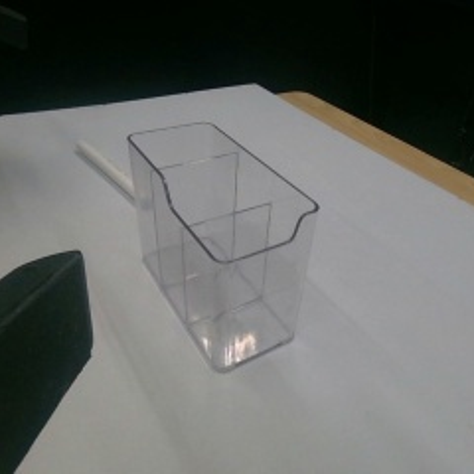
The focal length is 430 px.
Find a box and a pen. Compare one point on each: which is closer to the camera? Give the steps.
Box: at (224, 241), depth ~ 28.7 cm
Pen: at (107, 166), depth ~ 42.6 cm
Compare the depths: 28.7 < 42.6
Closer: box
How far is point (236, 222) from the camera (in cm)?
27.7
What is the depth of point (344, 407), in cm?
24.5
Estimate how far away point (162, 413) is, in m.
0.233
